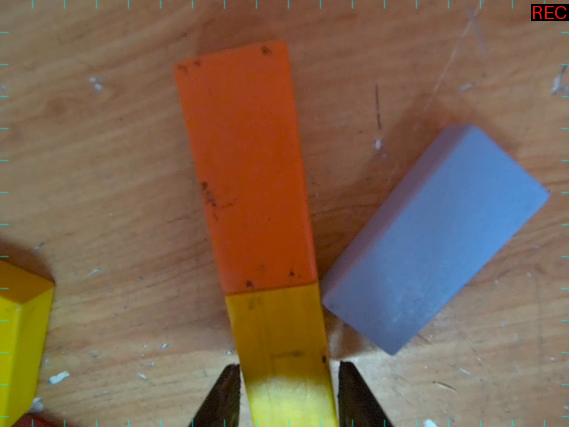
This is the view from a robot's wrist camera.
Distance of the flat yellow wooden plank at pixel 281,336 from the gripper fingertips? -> roughly 2.0 centimeters
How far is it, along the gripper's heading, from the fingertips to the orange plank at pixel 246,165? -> Looks like 1.0 centimeters.
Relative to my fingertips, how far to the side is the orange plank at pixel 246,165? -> Estimate: 1.3 centimeters left.
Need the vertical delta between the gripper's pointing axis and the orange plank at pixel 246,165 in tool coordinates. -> 6.7 centimeters up in the wrist view.
